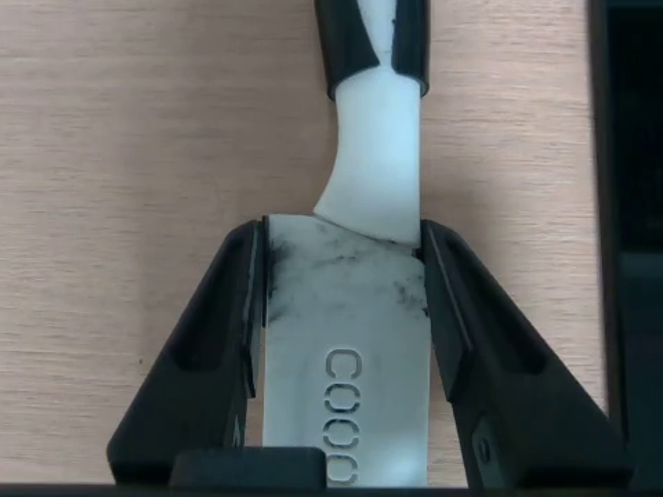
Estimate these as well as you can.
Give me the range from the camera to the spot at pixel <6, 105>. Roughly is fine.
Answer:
~15 cm
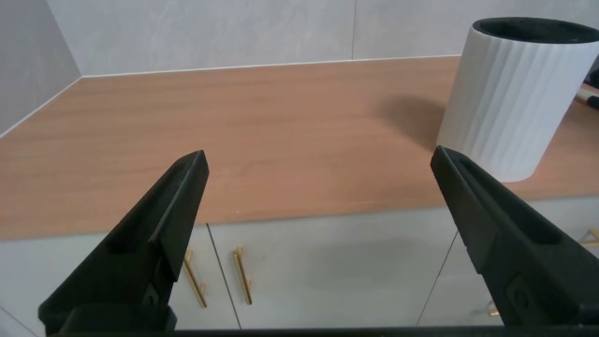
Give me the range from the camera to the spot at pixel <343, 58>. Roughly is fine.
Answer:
~91 cm
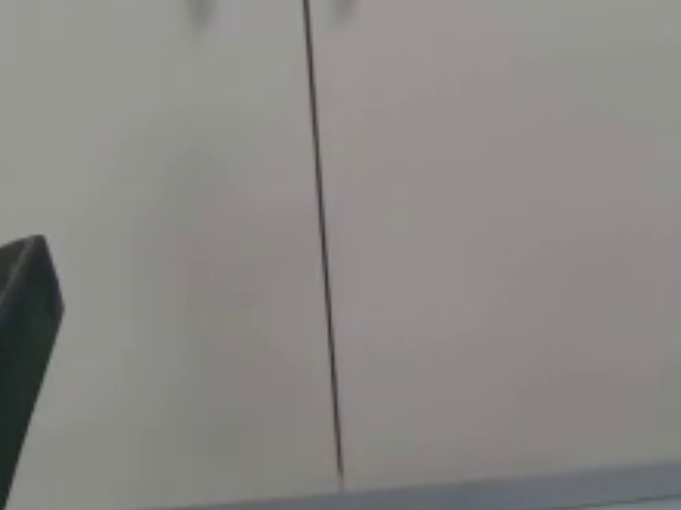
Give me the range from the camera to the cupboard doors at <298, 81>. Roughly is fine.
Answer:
~62 cm
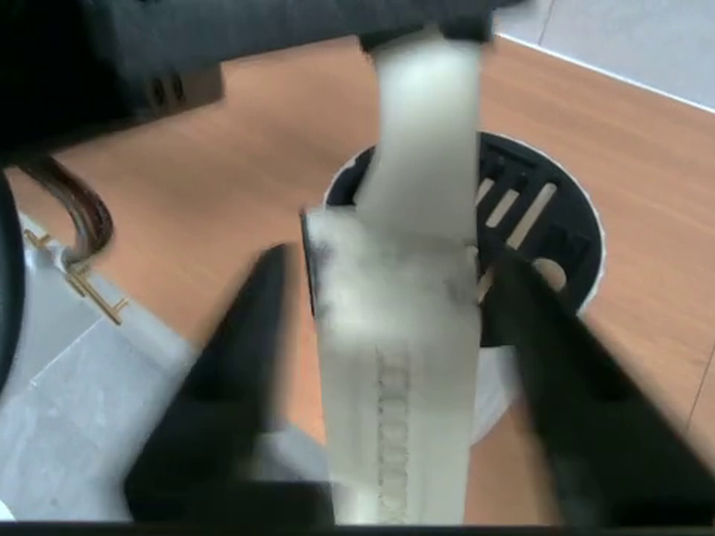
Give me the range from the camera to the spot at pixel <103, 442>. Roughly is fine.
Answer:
~124 cm
